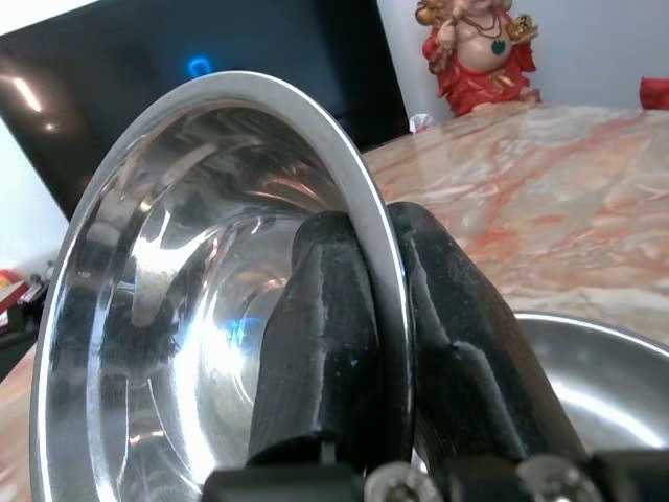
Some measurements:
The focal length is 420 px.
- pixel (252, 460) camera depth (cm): 6
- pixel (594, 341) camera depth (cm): 19
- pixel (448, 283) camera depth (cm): 6
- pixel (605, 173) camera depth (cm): 41
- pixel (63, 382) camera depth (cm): 15
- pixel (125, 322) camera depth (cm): 16
